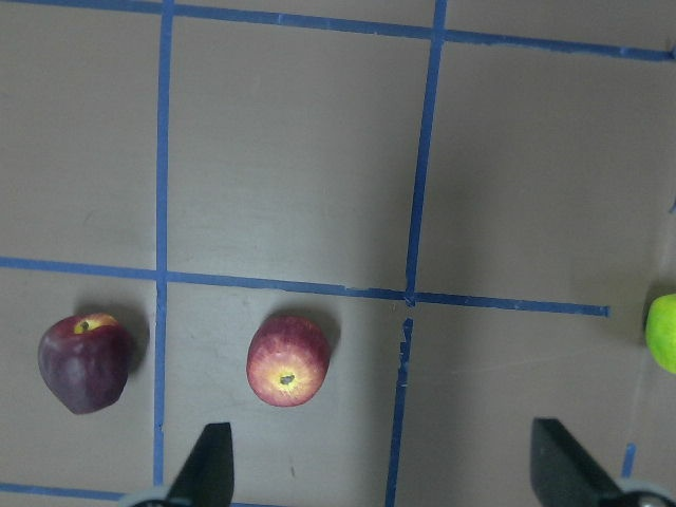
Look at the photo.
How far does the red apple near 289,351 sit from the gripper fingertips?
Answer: approximately 0.265 m
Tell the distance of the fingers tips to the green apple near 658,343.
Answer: approximately 0.385 m
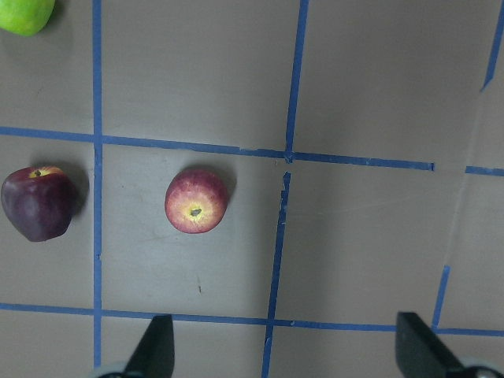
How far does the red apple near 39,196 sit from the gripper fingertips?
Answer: approximately 0.353 m
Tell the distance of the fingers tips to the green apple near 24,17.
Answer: approximately 0.399 m
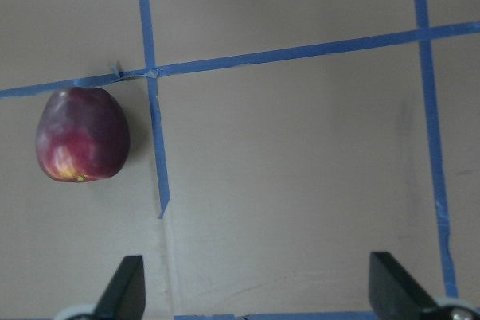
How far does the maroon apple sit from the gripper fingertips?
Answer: approximately 0.198 m
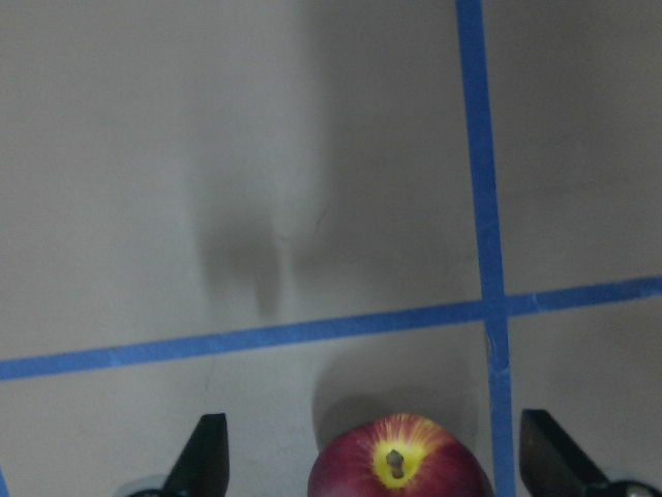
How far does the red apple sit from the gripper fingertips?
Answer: approximately 0.036 m
